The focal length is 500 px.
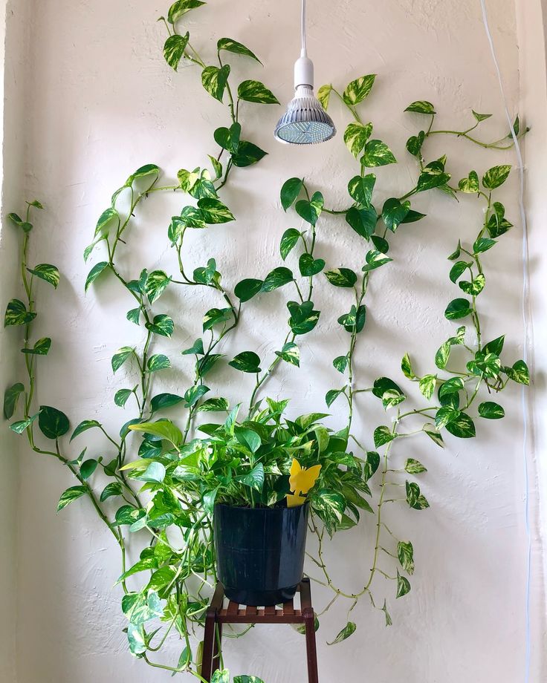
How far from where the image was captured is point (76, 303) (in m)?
1.20

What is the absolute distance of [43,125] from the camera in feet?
4.04

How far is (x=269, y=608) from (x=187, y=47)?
1.28 meters

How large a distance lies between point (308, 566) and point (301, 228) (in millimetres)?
793

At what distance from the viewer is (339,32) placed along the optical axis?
1.27m

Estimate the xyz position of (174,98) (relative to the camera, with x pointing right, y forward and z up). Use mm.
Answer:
(-245, 1240, 600)

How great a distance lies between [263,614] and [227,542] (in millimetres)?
145

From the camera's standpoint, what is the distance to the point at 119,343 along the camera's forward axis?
1.20 m

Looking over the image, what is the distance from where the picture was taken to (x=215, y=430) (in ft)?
3.52

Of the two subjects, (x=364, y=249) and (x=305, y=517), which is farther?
(x=364, y=249)

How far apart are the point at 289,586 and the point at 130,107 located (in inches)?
44.8

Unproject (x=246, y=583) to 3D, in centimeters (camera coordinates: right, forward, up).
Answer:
(-5, 87, -42)

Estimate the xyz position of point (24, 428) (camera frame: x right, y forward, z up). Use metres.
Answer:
(-0.56, 1.14, -0.20)

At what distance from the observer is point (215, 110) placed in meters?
1.24

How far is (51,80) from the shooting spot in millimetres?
1242

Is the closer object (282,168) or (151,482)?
(151,482)

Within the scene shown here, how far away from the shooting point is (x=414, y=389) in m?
1.21

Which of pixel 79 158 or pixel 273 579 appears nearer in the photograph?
pixel 273 579

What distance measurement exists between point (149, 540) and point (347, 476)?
488 millimetres

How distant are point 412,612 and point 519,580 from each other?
0.86 ft

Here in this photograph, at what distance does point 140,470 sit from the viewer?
1.01 metres
